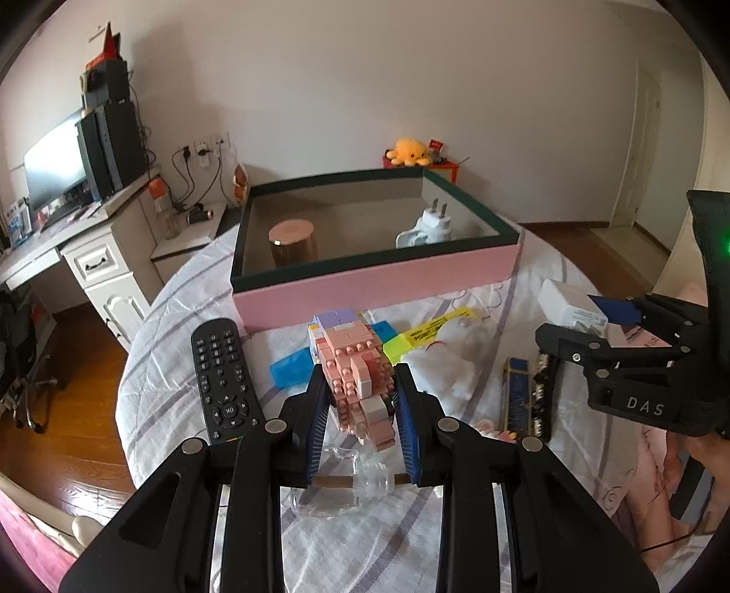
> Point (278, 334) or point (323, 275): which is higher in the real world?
Point (323, 275)
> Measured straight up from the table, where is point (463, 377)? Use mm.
34 millimeters
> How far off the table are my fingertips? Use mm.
61 millimeters
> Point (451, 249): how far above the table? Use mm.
47 millimeters
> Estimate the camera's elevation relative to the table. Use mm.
174 millimeters
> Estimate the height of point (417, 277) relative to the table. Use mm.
23 millimeters
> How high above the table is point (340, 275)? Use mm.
40 millimeters
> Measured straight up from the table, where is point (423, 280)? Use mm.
19 millimeters
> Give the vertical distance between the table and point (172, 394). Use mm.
0 millimeters
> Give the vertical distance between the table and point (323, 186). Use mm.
37 millimeters
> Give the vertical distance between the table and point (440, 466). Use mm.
100 millimeters
